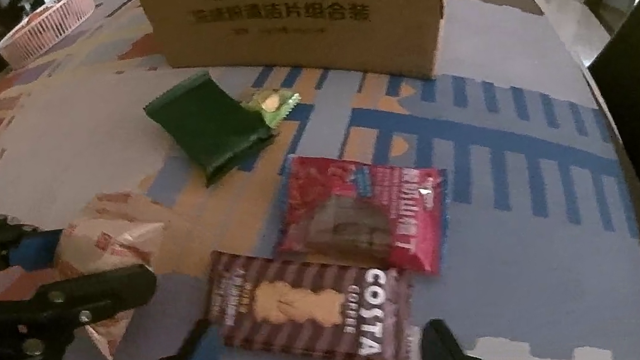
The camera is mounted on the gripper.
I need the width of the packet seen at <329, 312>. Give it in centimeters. Looks like 4.0 cm.
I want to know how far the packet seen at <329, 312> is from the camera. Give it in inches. Maybe 5.5 in.
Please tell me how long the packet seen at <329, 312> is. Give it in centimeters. I'd guess 8.7 cm.
